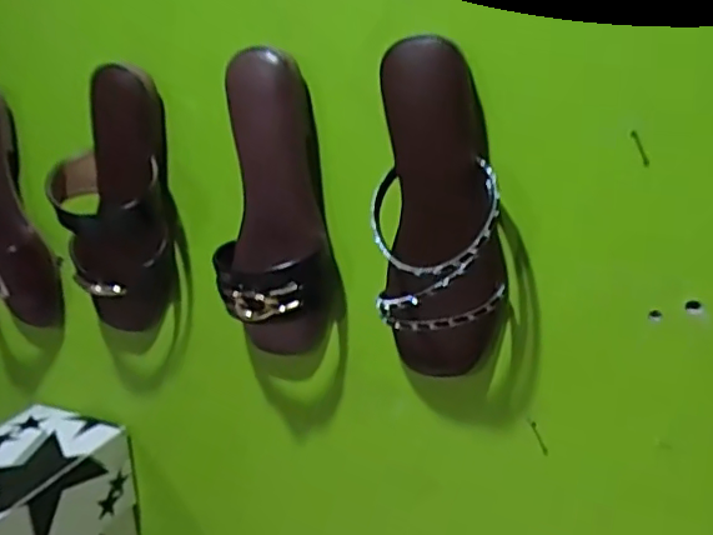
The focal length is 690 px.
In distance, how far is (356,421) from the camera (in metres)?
0.618

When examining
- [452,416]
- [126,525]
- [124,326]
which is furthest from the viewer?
[126,525]

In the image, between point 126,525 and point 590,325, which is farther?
point 126,525

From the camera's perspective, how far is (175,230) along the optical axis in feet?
2.034

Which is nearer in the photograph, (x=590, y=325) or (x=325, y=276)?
(x=590, y=325)

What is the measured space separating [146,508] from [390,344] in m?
0.382

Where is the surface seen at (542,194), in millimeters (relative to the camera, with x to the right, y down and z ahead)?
(132, -52, 485)

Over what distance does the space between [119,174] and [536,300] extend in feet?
1.174

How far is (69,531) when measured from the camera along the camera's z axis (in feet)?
2.198

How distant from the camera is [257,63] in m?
0.521

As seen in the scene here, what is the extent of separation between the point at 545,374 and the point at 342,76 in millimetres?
272

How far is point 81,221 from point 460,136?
336mm

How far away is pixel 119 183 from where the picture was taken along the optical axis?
0.595 m

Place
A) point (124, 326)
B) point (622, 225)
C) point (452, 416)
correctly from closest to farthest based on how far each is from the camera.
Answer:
point (622, 225) < point (452, 416) < point (124, 326)

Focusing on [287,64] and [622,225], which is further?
[287,64]

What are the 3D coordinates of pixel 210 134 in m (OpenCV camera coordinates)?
(-0.115, -0.105, 0.553)

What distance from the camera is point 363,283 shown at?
55.6cm

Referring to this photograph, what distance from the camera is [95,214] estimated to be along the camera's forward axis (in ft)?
2.019

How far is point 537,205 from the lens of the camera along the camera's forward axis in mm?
489

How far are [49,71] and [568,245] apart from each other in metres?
0.501

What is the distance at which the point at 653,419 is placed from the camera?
1.632 ft

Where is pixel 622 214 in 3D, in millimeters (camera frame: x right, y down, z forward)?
(181, -36, 464)

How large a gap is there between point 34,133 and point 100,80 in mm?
163
